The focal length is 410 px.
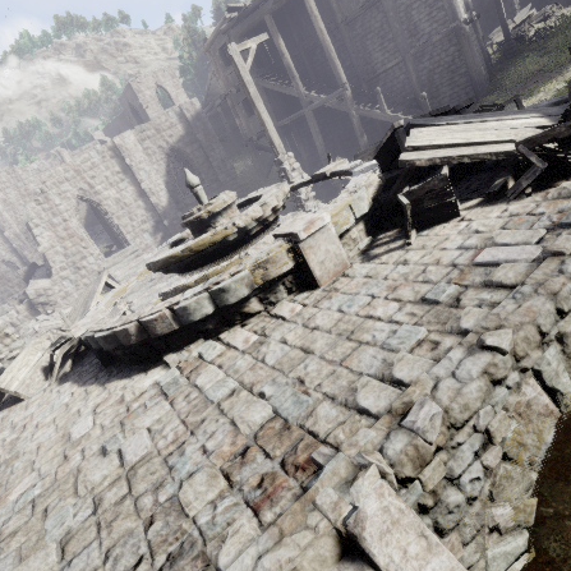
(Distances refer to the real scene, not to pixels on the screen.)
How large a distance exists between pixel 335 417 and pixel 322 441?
0.23 metres

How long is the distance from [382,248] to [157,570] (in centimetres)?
443

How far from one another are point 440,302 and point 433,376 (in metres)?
1.13

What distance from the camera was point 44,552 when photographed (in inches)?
121

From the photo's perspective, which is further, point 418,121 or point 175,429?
point 418,121

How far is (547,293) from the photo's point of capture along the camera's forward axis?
2.99 m

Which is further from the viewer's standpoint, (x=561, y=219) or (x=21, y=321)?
(x=21, y=321)

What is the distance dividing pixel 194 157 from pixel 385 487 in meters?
28.5

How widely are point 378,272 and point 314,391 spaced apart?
6.77 feet

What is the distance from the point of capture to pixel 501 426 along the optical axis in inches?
105

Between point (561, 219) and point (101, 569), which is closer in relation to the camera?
point (101, 569)

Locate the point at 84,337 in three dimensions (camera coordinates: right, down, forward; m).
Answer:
(-3.32, 0.88, 6.59)

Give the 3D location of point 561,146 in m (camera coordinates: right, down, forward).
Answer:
(3.57, -1.78, 5.57)

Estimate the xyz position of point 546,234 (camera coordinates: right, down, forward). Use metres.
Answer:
(2.42, -0.46, 3.94)

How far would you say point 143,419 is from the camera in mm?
4325

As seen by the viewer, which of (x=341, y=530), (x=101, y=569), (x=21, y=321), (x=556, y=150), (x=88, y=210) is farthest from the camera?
(x=88, y=210)

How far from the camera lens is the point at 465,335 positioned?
10.4 ft

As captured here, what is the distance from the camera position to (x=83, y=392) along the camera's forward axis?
617cm

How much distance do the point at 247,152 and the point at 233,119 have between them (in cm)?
393

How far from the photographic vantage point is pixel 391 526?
206 cm

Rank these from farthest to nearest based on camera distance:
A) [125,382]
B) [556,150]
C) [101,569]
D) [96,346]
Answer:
1. [96,346]
2. [125,382]
3. [556,150]
4. [101,569]

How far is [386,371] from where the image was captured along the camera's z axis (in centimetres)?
312

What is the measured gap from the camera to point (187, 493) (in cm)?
289
